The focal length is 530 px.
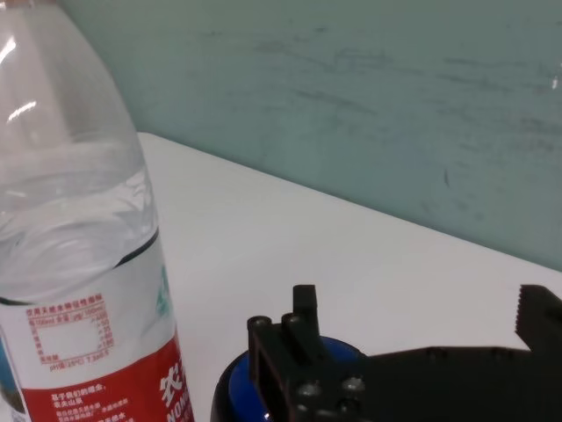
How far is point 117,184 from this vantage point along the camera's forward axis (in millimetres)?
164

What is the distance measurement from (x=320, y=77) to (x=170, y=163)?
283mm

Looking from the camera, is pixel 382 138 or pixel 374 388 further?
pixel 382 138

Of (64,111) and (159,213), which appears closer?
(64,111)

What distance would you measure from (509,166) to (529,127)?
1.28 inches

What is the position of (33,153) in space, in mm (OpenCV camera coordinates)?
(-73, -18, 153)

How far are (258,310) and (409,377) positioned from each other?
26.2cm

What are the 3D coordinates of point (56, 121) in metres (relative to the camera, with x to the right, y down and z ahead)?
(-0.067, -0.028, 0.155)

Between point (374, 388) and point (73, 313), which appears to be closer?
point (374, 388)

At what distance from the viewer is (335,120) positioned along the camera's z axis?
519 mm

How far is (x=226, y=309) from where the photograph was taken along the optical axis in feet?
1.218

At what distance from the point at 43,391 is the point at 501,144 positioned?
0.337 metres

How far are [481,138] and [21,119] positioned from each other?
33.2 centimetres

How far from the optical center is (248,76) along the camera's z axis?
0.612 meters

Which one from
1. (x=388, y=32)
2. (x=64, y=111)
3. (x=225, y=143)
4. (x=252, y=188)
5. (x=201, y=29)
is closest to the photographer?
(x=64, y=111)

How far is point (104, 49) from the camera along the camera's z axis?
926 millimetres

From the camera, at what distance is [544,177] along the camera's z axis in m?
0.371

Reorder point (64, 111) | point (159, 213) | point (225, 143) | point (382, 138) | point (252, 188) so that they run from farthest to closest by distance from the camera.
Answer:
point (225, 143) → point (252, 188) → point (159, 213) → point (382, 138) → point (64, 111)

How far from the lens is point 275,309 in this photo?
1.200ft

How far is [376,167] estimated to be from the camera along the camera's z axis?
49.6 cm

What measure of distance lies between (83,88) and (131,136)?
2.0cm

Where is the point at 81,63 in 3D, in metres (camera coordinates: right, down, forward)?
(-0.062, -0.046, 0.159)

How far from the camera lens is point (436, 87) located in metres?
0.416
